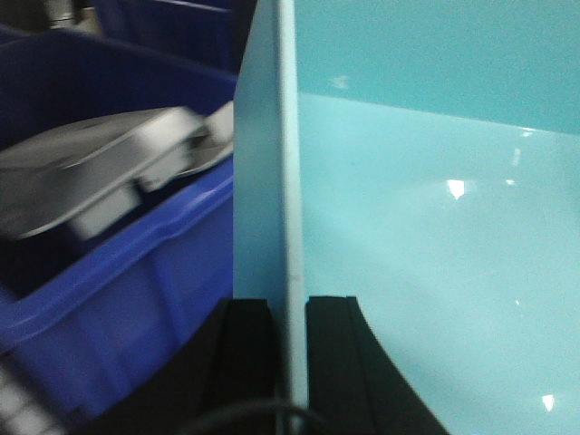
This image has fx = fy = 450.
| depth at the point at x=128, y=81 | 25.5 inches |
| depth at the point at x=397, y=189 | 8.8 inches |
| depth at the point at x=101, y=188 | 12.5 inches |
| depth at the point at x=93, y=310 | 11.5 inches |
